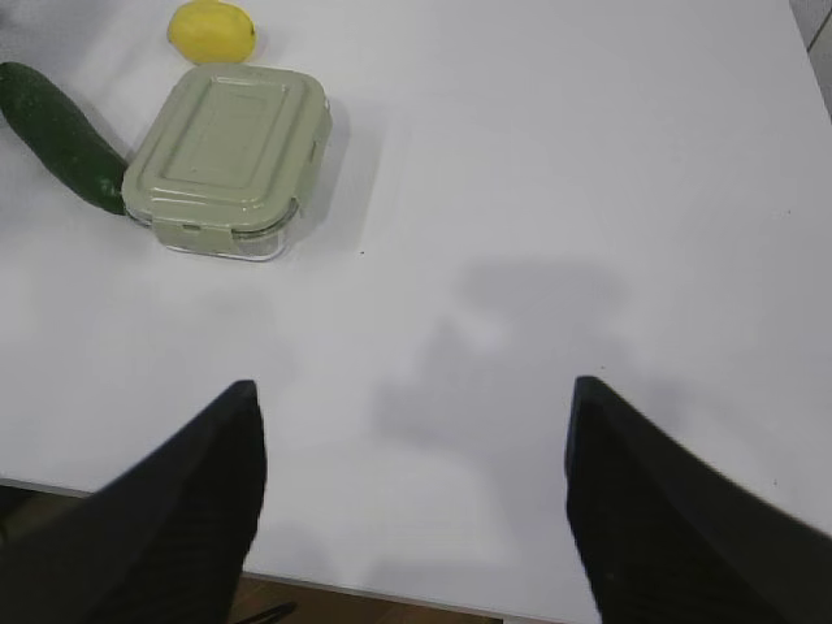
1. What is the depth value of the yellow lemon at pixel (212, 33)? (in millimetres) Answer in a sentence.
From where the picture was taken, the yellow lemon at pixel (212, 33) is about 484 mm away.
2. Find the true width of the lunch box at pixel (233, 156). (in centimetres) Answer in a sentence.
The width of the lunch box at pixel (233, 156) is 10.9 cm.
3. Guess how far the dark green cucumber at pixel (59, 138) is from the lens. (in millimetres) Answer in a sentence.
The dark green cucumber at pixel (59, 138) lies at roughly 410 mm from the camera.
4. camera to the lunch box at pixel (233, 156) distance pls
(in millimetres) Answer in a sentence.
From where the picture was taken, the lunch box at pixel (233, 156) is about 380 mm away.
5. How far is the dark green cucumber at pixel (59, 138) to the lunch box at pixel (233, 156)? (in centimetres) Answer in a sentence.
The distance of the dark green cucumber at pixel (59, 138) from the lunch box at pixel (233, 156) is about 12.4 cm.
